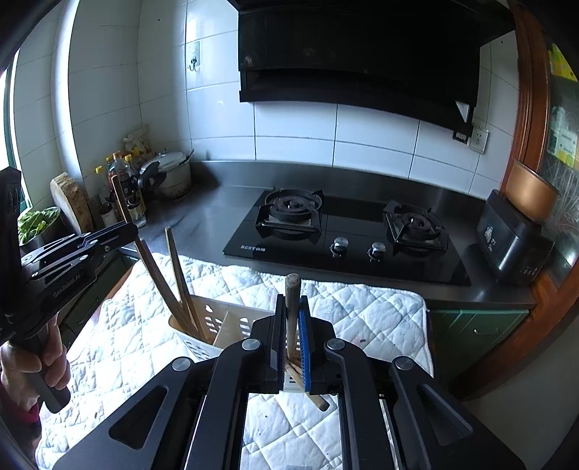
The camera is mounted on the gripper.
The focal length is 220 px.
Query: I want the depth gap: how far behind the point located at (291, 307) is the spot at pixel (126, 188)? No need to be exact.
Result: around 55 cm
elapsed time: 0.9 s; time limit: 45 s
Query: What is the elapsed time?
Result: The elapsed time is 0.9 s.
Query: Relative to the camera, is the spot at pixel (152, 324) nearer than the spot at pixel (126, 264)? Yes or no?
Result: yes
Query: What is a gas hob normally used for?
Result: It is used for heating and cooking food in pots and pans.
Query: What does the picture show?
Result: It shows a kitchen with a gas hob and a white container of long, thin items on a quilted cloth, with black gripper parts in front.
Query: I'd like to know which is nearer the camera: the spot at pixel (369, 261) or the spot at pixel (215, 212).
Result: the spot at pixel (369, 261)
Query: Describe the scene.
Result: A kitchen counter has a black gas hob set into it, with white wall tiles and a dark hood behind. In front, a white divided container holding long, thin items sits on a white quilted cloth. Black gripper parts reach in from the bottom, and a hand holds a black device at the left.
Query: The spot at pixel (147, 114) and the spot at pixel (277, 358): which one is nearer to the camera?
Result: the spot at pixel (277, 358)
